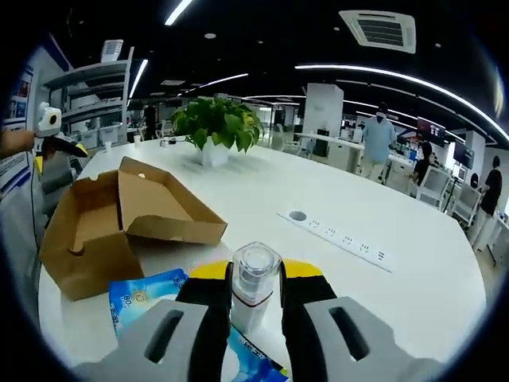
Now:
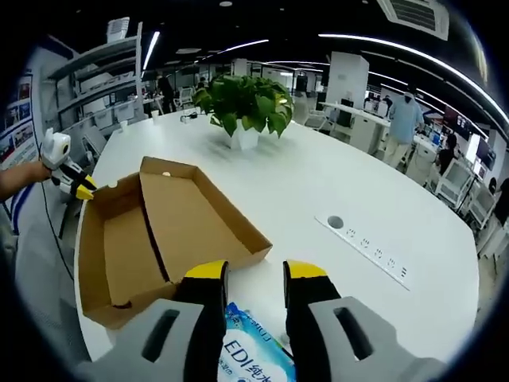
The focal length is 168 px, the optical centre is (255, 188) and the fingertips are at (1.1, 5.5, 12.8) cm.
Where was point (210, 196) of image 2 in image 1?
[178, 194]
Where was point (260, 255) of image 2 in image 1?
[215, 232]
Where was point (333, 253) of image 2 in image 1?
[295, 239]
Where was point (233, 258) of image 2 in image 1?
[191, 237]
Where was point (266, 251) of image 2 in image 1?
[222, 229]
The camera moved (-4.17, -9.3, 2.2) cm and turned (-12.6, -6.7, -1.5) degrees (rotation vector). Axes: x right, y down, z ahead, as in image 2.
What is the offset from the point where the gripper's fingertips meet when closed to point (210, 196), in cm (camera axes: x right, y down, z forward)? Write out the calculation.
Same point in image 1: (178, 194)
Lens distortion: small
With the camera's turn undone = (178, 194) rotated by (12.6, 6.7, 1.5) degrees = (200, 156)
Shift in y = 156 − 196 = -40 px
Pixels from centre = 156 − 188 = -32 px
Depth = (focal length × move down − pixels from centre × move ahead) / shift = (168 × (-9.3) − (-32) × 2.2) / (-40) = (-1562.4 − (-70.4)) / (-40) = -1492 / (-40) = 37.3 cm
Right of the camera ≈ -10.3 cm
Down from the camera ≈ 2.0 cm
From the fingertips = (right, down, depth) − fingertips = (-10.3, 2.0, 37.3) − (1.1, 5.5, 12.8) = (-11.4, -3.5, 24.5) cm
Between the fingers? no
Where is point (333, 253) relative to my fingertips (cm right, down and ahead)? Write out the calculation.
Same point in image 1: (295, 239)
Lens distortion: too large to triangulate
Depth ≈ 28.3 cm
Right of the camera ≈ 15.1 cm
Down from the camera ≈ 12.7 cm
From the fingertips = (right, down, depth) − fingertips = (15.1, 12.7, 28.3) − (1.1, 5.5, 12.8) = (14.0, 7.2, 15.5) cm
Between the fingers? no
